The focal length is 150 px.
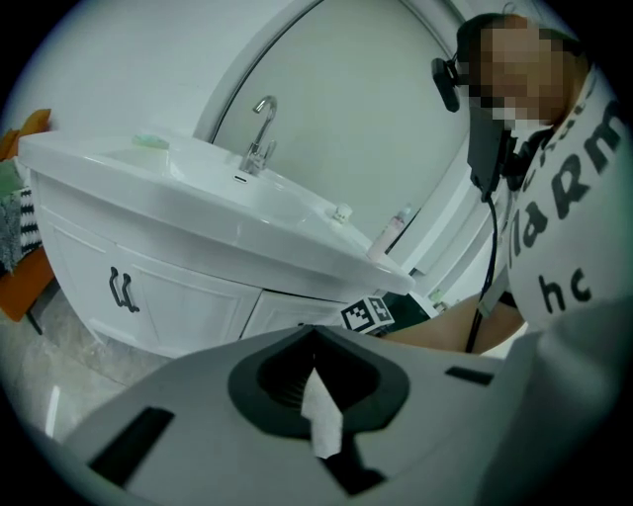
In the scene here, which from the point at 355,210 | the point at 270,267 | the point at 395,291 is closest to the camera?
the point at 270,267

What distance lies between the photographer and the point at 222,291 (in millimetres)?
245

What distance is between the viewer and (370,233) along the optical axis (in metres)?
1.13

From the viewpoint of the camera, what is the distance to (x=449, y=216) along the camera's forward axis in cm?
104.1

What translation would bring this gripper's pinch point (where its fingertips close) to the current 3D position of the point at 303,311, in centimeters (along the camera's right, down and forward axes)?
(-3.7, 8.3, 22.8)

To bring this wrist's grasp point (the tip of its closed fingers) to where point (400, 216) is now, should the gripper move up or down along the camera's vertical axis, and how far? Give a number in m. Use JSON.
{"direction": "up", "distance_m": 0.153}

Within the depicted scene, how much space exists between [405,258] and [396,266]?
944 mm

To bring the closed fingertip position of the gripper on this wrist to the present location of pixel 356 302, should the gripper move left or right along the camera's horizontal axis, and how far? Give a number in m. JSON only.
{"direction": "right", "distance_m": 0.069}

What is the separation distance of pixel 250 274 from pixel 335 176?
768 mm

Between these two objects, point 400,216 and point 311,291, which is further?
point 400,216

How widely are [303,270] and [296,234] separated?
10.0 cm

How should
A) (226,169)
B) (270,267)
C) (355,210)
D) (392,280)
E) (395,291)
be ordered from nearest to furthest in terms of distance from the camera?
(270,267), (392,280), (395,291), (226,169), (355,210)

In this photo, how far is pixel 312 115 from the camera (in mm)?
570

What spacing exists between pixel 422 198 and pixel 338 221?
1.01m

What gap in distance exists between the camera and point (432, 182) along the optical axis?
3.311ft

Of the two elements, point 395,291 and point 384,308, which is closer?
point 384,308

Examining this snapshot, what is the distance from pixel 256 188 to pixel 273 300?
372 mm

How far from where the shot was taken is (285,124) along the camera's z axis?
0.57 meters

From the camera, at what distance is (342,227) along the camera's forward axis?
23.44 inches

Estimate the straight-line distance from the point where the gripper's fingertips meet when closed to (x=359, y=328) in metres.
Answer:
0.17

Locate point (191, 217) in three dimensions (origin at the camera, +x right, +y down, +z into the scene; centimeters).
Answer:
(-13.8, -4.0, 13.5)

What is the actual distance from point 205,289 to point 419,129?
138.8cm

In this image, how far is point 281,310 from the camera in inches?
12.38

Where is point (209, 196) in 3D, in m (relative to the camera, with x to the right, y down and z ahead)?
(-0.115, -0.063, 0.136)

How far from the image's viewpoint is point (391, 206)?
1036 millimetres

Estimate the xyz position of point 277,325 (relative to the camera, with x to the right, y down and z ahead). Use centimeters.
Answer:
(-9.5, 18.0, 34.7)

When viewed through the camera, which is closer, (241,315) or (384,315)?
(384,315)
